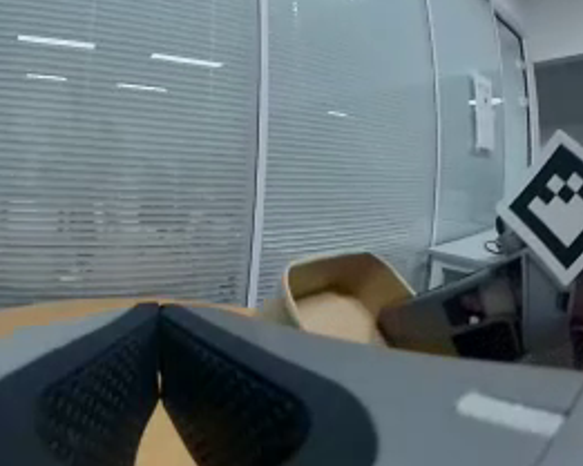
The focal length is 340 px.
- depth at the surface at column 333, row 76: 1.219 meters.
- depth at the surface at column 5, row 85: 0.542 meters.
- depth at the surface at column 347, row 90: 1.275 meters.
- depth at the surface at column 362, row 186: 1.409 meters.
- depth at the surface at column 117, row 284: 0.845 meters.
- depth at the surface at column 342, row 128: 1.286 meters.
